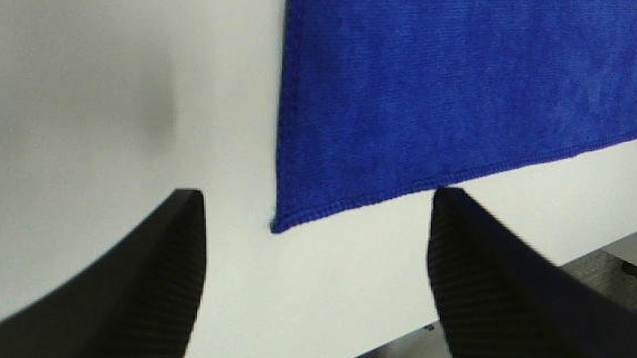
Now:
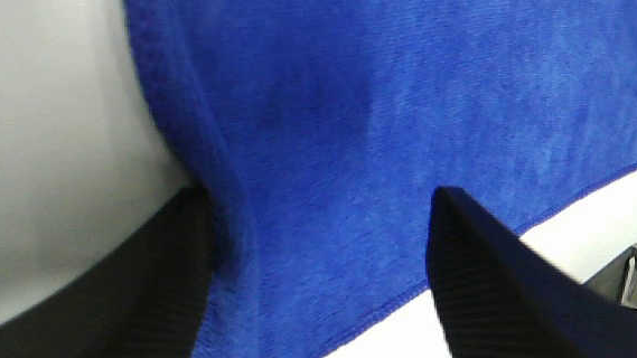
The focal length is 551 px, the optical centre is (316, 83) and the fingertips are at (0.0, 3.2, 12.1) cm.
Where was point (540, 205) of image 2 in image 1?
[591, 133]
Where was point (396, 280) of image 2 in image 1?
[469, 154]
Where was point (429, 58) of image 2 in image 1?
out of view
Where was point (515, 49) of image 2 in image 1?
out of view
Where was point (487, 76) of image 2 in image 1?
out of view
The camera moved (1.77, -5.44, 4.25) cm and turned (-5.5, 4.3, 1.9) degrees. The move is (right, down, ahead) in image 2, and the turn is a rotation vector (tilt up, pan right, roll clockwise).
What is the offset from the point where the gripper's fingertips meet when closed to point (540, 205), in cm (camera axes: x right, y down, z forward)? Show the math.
Match in image 1: (591, 133)
Lens distortion: small
Without the rotation = (591, 133) rotated by (5.5, -4.3, -1.9) degrees = (541, 71)
Shift in y = 71 - 205 = -134 px
Pixels from centre = 71 - 83 = -12 px
Depth = (focal length * move down - pixels from centre * move ahead) / shift = (551 * (-5.44) - (-12) * 4.25) / (-134) = (-2997.44 - (-51)) / (-134) = -2946.44 / (-134) = 22.0 cm
Right of the camera: about 8.8 cm
Down from the camera: about 4.8 cm
Offset = (right, down, depth) - fingertips = (8.8, 4.8, 22.0) - (0.0, 3.2, 12.1) = (8.8, 1.6, 9.9) cm
Between the fingers? no
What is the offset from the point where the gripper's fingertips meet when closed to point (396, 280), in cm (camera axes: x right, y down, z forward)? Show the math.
Match in image 1: (469, 154)
Lens distortion: small
Without the rotation = (469, 154) rotated by (5.5, -4.3, -1.9) degrees = (426, 96)
Shift in y = 96 - 280 = -184 px
Pixels from centre = 96 - 83 = 13 px
Depth = (focal length * move down - pixels from centre * move ahead) / shift = (551 * (-5.44) - 13 * 4.25) / (-184) = (-2997.44 - 55.25) / (-184) = -3052.69 / (-184) = 16.6 cm
Right of the camera = (x - centre x) * depth / focal length = (396 - 316) * 16.6 / 551 = 2.4 cm
Down from the camera = (y - centre y) * depth / focal length = (280 - 83) * 16.6 / 551 = 5.9 cm
Offset = (right, down, depth) - fingertips = (2.4, 5.9, 16.6) - (0.0, 3.2, 12.1) = (2.4, 2.7, 4.5) cm
Between the fingers? no
